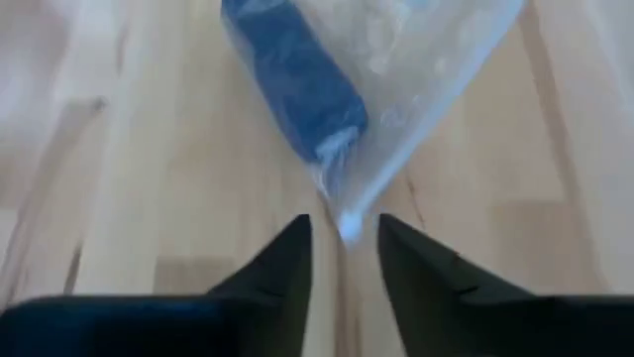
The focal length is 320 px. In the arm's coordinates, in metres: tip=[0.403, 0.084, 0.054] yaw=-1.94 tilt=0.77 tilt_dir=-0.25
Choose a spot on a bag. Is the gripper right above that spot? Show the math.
Bag: at (396, 59)
Spot straight below the gripper: (351, 260)
Gap right in the picture ≈ 0.033 m
Gap up in the picture ≈ 0.120 m
Picture right, in the arm's axes = (cos(yaw), sin(yaw)) = (cos(-1.94), sin(-1.94)) = (-0.361, -0.933)
Picture up, in the arm's axes = (-sin(yaw), cos(yaw)) = (0.933, -0.361)
Move = gap right × picture right + gap up × picture up = 0.033 × (-0.361, -0.933) + 0.120 × (0.933, -0.361) = (0.100, -0.074) m
New position = tip + move = (0.403, 0.084) + (0.100, -0.074) = (0.503, 0.010) m
Distance to move = √(0.100² + (-0.074)²) = 0.124 m
Lined up (within 0.02 m)? 0.124 ≥ 0.02, so no
